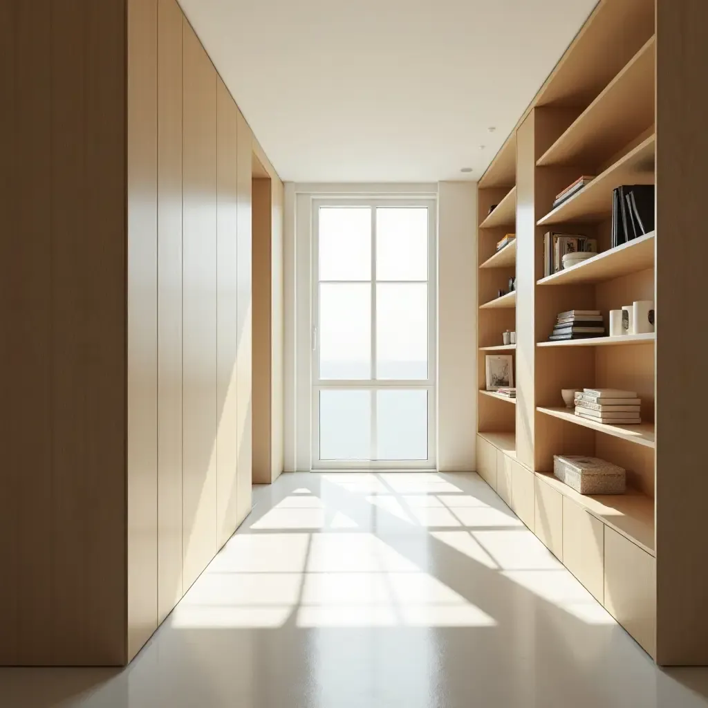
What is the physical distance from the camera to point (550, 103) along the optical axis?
389 centimetres

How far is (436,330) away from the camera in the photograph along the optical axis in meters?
6.09

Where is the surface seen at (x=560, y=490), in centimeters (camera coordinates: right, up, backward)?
(113, -75, -335)

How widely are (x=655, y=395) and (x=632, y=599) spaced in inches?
32.9

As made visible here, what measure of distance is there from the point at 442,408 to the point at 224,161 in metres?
3.29

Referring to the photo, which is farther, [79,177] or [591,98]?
[591,98]

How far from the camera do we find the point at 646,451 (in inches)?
131

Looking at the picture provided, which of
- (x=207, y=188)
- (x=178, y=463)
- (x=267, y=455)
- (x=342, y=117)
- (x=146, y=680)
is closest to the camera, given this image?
(x=146, y=680)

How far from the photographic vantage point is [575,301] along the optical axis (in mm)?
3961

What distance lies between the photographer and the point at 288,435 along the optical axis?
5.97 m

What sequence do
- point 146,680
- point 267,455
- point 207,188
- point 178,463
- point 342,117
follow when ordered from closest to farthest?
1. point 146,680
2. point 178,463
3. point 207,188
4. point 342,117
5. point 267,455

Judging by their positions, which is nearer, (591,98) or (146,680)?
(146,680)

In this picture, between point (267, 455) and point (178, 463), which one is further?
point (267, 455)

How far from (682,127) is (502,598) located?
6.88ft

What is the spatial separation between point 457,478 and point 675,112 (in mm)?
3958

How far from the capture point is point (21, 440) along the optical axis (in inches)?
86.4

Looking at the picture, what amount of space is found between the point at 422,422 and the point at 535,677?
13.5 ft

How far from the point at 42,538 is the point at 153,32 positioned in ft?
6.59

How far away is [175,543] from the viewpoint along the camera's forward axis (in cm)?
270

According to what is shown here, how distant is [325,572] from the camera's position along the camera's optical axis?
315 centimetres

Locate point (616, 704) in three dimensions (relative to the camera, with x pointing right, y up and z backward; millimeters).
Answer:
(828, -1105, -1935)

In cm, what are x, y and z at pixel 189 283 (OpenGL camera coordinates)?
(-79, 34, -294)

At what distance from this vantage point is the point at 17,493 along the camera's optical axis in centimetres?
219
